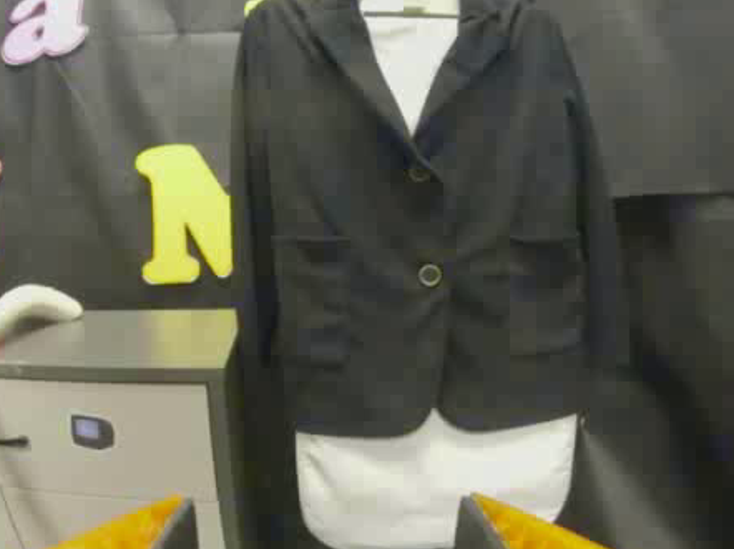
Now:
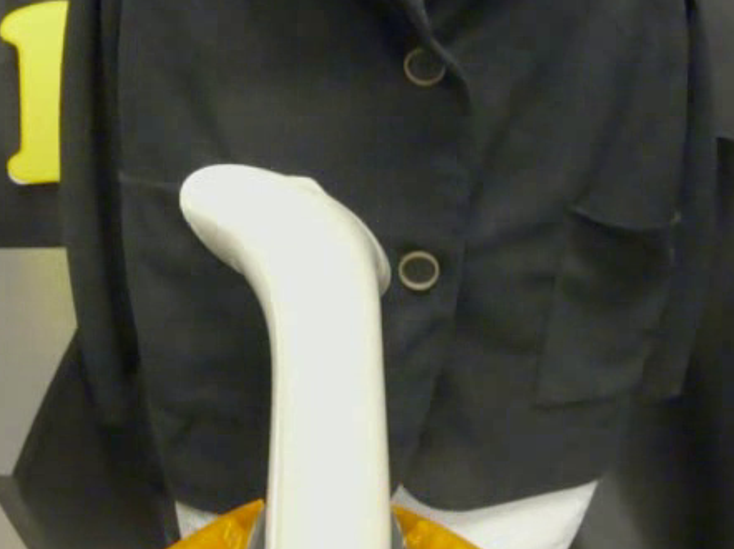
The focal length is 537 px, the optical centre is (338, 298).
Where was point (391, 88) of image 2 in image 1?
[403, 184]
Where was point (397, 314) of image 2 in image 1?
[421, 300]
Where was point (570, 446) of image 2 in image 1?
[543, 383]
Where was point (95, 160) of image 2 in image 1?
[252, 235]
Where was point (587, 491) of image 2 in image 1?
[570, 423]
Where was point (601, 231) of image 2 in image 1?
[528, 246]
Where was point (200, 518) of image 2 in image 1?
[312, 446]
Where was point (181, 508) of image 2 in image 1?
[303, 436]
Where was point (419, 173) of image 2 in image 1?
[422, 226]
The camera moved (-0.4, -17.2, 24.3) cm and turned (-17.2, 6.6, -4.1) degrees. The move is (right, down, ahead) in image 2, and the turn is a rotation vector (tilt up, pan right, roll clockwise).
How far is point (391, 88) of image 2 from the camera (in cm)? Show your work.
Same point in image 1: (403, 184)
Lens distortion: too large to triangulate
Estimated depth: about 25.7 cm
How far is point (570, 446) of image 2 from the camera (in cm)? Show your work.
Same point in image 1: (543, 383)
Lens distortion: too large to triangulate
Estimated depth: about 34.7 cm
